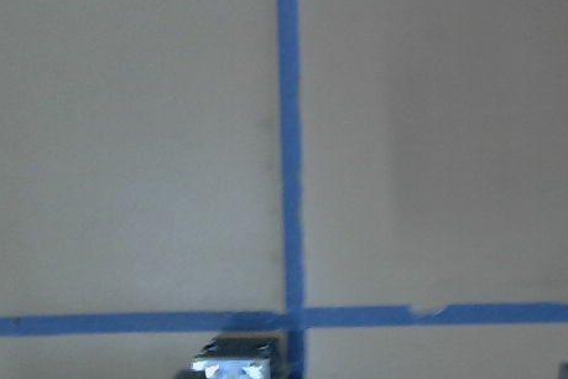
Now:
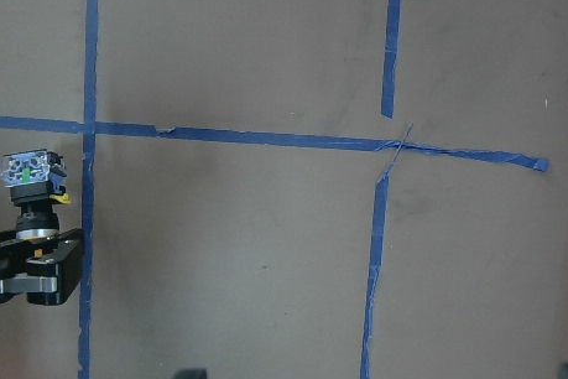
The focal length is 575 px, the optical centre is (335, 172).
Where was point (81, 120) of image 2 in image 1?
[280, 308]
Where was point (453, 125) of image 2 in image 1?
out of view
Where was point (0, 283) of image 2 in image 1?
moved
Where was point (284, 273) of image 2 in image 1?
out of view
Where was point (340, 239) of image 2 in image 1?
out of view
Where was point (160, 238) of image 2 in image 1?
out of view
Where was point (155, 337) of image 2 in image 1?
out of view
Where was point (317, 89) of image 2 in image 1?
out of view
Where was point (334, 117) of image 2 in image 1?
out of view
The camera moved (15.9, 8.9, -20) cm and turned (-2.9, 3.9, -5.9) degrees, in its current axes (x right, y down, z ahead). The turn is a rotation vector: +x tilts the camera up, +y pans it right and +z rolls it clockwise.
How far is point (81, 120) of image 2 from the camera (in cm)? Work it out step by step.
Match in image 1: (280, 308)
Lens distortion: small
Without the rotation = (280, 308) rotated by (2.9, -3.9, 5.9) degrees = (229, 270)
Parallax in y = 270 - 120 = 150 px
Pixels from centre = 270 - 172 = 98 px
Depth = (focal length × move down - pixels from centre × move ahead) / parallax = (575 × 8.9 - 98 × (-20)) / 150 = (5117.5 - (-1960)) / 150 = 7077.5 / 150 = 47.2 cm
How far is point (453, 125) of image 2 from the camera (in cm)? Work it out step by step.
Match in image 1: out of view, so can't triangulate
Depth ≈ 46.8 cm
